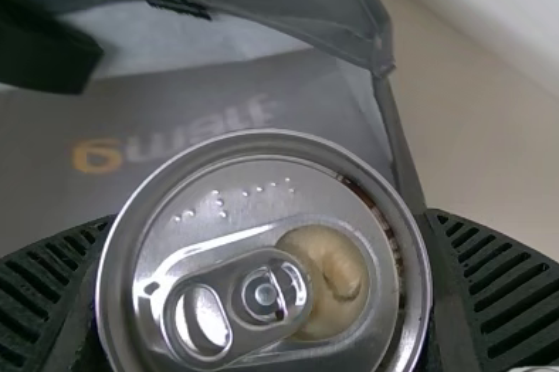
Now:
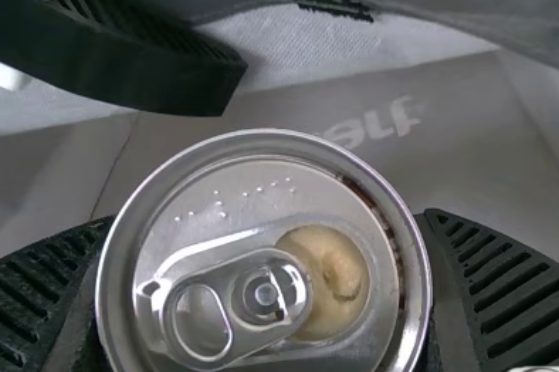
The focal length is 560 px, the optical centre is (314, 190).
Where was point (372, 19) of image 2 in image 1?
[210, 17]
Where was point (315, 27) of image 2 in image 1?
[164, 23]
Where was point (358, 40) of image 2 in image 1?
[202, 35]
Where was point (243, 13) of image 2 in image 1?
[100, 7]
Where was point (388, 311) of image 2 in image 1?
moved
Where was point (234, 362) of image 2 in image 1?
moved
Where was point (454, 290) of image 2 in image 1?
on the gripper
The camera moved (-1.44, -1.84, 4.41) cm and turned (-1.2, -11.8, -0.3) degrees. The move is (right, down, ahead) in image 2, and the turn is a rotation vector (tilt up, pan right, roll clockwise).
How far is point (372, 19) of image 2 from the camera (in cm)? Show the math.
Same point in image 1: (210, 17)
Lens distortion: small
Corrected for the turn = (210, 17) rotated by (1.2, 11.8, 0.3) degrees = (327, 7)
Shift in x = 327 - 372 = -45 px
Pixels from centre = 327 - 314 = 13 px
Depth = (focal length * move right - pixels from centre * move ahead) / shift = (560 * (-1.44) - 13 * 4.41) / (-45) = (-806.4 - 57.33) / (-45) = -863.73 / (-45) = 19.2 cm
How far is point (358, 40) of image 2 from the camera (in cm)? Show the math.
Same point in image 1: (202, 35)
Lens distortion: small
Corrected for the turn = (202, 35) rotated by (1.2, 11.8, 0.3) degrees = (319, 25)
Shift in x = 319 - 358 = -39 px
Pixels from centre = 319 - 314 = 5 px
Depth = (focal length * move right - pixels from centre * move ahead) / shift = (560 * (-1.44) - 5 * 4.41) / (-39) = (-806.4 - 22.05) / (-39) = -828.45 / (-39) = 21.2 cm
